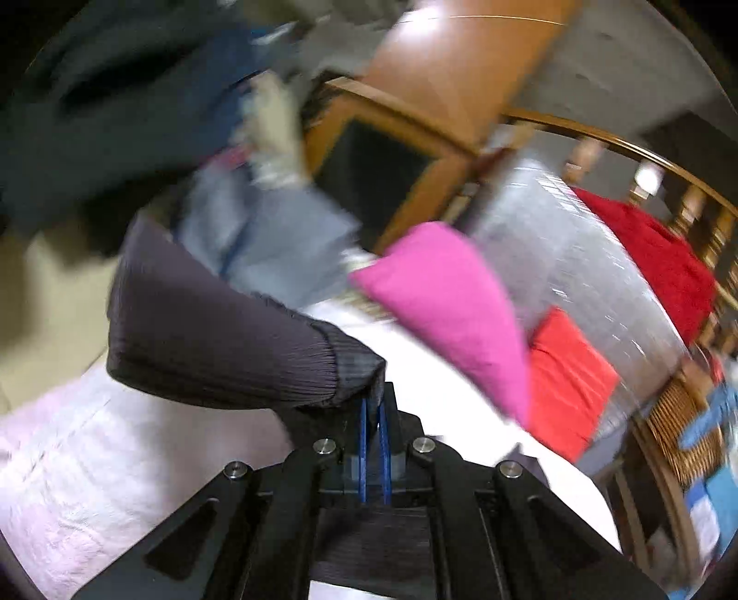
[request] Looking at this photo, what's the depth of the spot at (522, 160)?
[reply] about 64.3cm
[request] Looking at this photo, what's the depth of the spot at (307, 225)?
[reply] about 39.7cm
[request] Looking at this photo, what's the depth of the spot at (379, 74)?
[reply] about 53.0cm
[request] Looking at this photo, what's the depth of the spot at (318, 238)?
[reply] about 39.1cm
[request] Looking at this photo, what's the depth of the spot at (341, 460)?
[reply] about 7.7cm
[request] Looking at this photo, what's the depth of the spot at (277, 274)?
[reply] about 31.8cm
